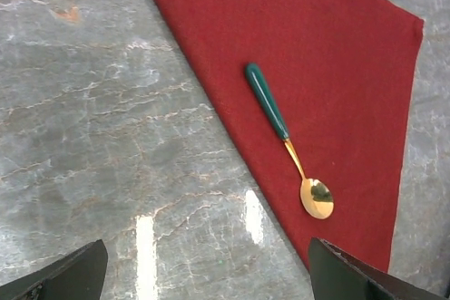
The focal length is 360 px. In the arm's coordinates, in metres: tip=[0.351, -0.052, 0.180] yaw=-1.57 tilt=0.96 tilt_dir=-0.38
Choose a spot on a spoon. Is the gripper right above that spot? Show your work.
Spoon: pixel (287, 138)
Where the gripper would land: (113, 222)
Error right in the image ≈ 0.178 m
Error up in the image ≈ 0.082 m
Image right, in the arm's axes = (cos(yaw), sin(yaw)) = (cos(-1.57), sin(-1.57)) = (0.001, -1.000)
Image up, in the arm's axes = (-sin(yaw), cos(yaw)) = (1.000, 0.001)
Move = error right × image right + error up × image up = 0.178 × (0.001, -1.000) + 0.082 × (1.000, 0.001) = (0.082, -0.178) m
Goal = tip + move = (0.351, -0.052) + (0.082, -0.178) = (0.433, -0.230) m
Length of the move = √(0.082² + (-0.178)²) = 0.196 m
Lined up (within 0.02 m)? 0.196 ≥ 0.02, so no
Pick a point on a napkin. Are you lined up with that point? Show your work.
Napkin: pixel (340, 67)
Where the gripper would land: (113, 222)
Error right in the image ≈ 0.264 m
Error up in the image ≈ 0.173 m
Image right, in the arm's axes = (cos(yaw), sin(yaw)) = (cos(-1.57), sin(-1.57)) = (0.001, -1.000)
Image up, in the arm's axes = (-sin(yaw), cos(yaw)) = (1.000, 0.001)
Move = error right × image right + error up × image up = 0.264 × (0.001, -1.000) + 0.173 × (1.000, 0.001) = (0.173, -0.264) m
Goal = tip + move = (0.351, -0.052) + (0.173, -0.264) = (0.524, -0.316) m
Length of the move = √(0.173² + (-0.264)²) = 0.316 m
Lined up (within 0.02 m)? 0.316 ≥ 0.02, so no
